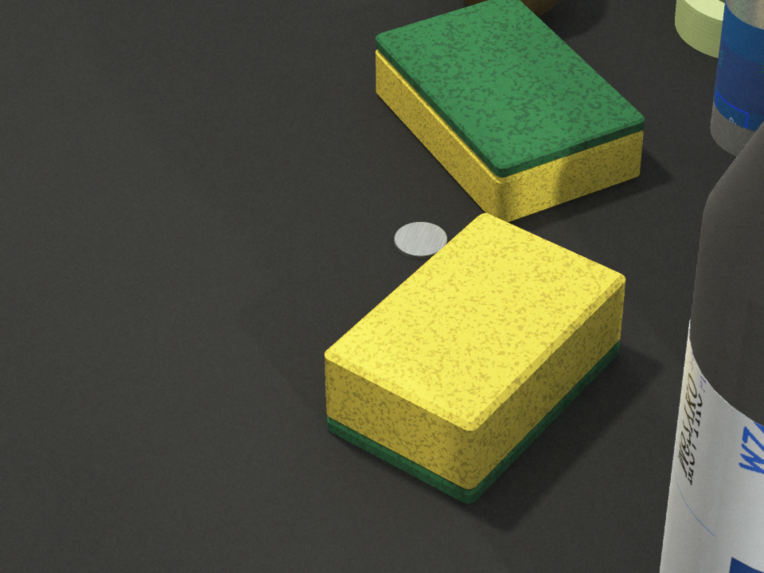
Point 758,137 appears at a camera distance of 483mm.
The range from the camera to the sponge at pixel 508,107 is 800mm.
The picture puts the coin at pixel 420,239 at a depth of 783mm.
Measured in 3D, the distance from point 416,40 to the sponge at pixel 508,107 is 59mm.
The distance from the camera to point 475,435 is 660mm.
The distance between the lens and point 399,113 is 841mm.
